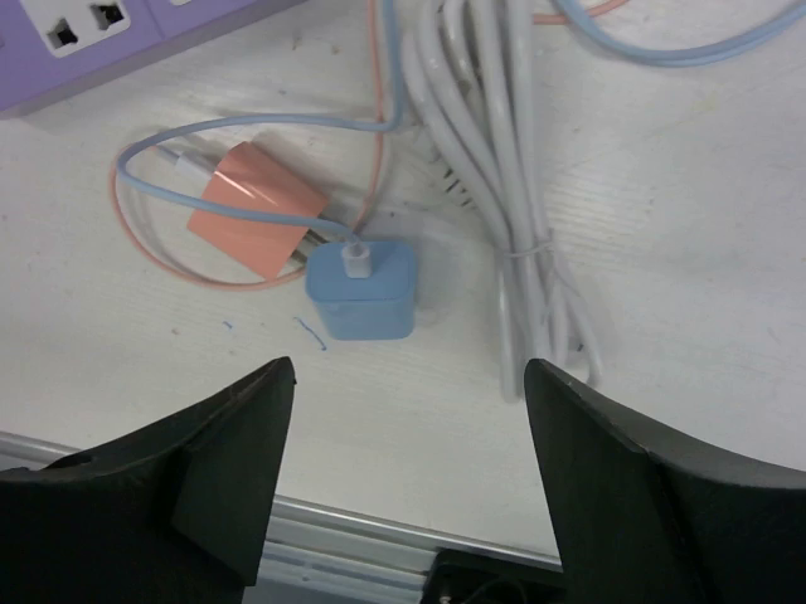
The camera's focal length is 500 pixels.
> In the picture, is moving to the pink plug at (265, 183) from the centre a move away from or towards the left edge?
Towards
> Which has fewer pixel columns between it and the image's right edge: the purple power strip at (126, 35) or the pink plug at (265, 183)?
The pink plug
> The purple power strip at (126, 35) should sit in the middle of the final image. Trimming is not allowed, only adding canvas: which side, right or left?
Left
